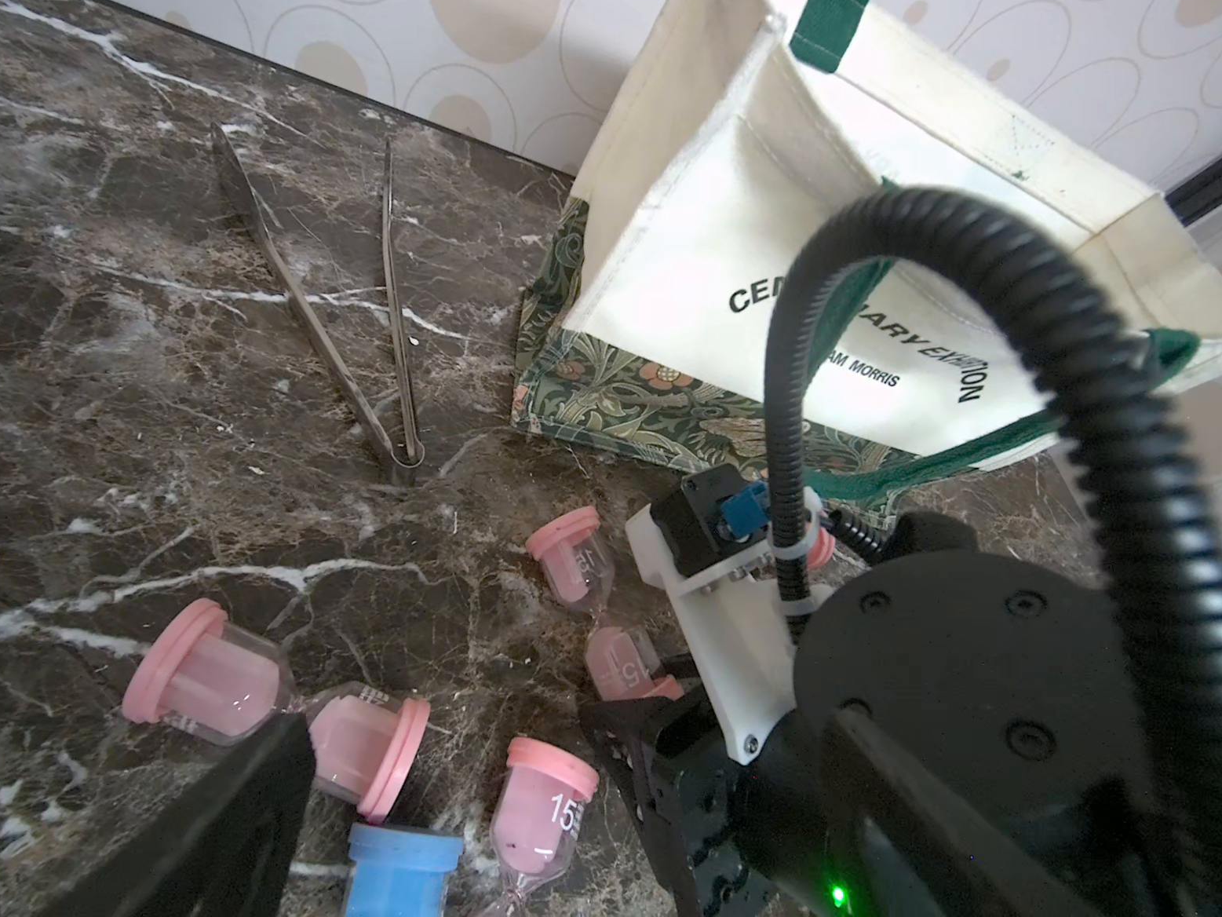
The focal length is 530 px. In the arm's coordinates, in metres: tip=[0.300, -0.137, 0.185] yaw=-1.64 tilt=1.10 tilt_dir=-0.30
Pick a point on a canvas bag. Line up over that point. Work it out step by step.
Canvas bag: at (786, 104)
Spot straight below the gripper: (398, 784)
Error right in the image: about 0.063 m
Error up in the image: about 0.179 m
Image right, in the arm's axes = (cos(yaw), sin(yaw)) = (cos(-1.64), sin(-1.64)) = (-0.069, -0.998)
Image up, in the arm's axes = (-sin(yaw), cos(yaw)) = (0.998, -0.069)
Move = error right * image right + error up * image up = 0.063 * (-0.069, -0.998) + 0.179 * (0.998, -0.069) = (0.174, -0.075) m
Target = tip + move = (0.300, -0.137) + (0.174, -0.075) = (0.474, -0.212) m
Length of the move = sqrt(0.174^2 + (-0.075)^2) = 0.189 m
Lined up before moving (within 0.02 m)? 0.189 >= 0.02, so no
